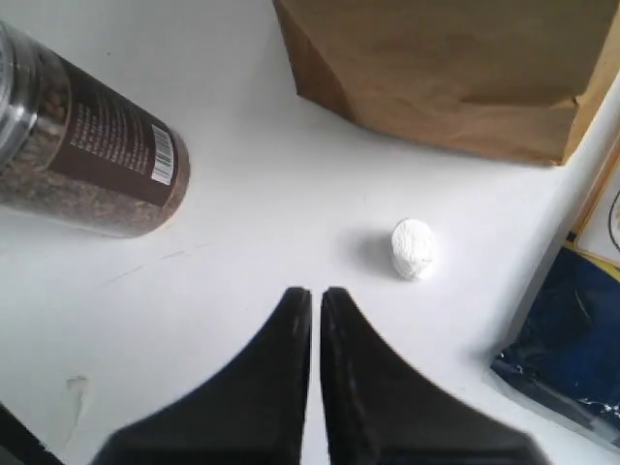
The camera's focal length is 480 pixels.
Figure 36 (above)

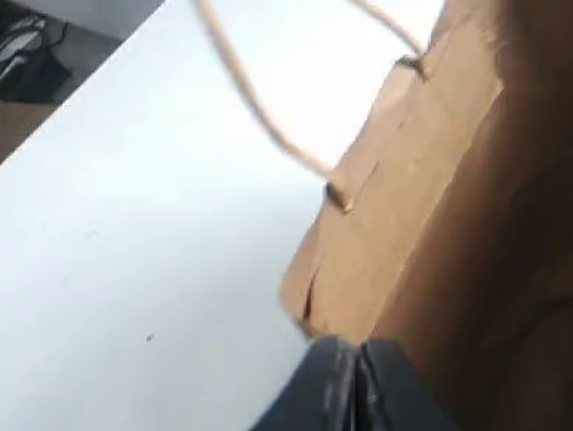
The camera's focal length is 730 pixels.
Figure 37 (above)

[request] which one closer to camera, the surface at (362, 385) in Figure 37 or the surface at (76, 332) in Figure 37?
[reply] I'd say the surface at (362, 385) in Figure 37.
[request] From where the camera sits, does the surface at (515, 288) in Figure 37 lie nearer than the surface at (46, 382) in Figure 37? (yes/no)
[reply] yes
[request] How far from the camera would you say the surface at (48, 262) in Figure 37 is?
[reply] Depth: 66.0 cm.
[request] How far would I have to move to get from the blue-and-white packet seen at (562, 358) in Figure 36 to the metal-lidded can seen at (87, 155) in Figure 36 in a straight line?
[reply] I get 21.2 cm.
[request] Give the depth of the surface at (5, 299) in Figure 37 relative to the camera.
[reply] Estimated at 65.3 cm.
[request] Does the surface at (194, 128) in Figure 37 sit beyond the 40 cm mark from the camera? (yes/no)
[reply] yes
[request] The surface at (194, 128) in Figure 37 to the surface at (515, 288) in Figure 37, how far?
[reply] Just about 38.0 cm.
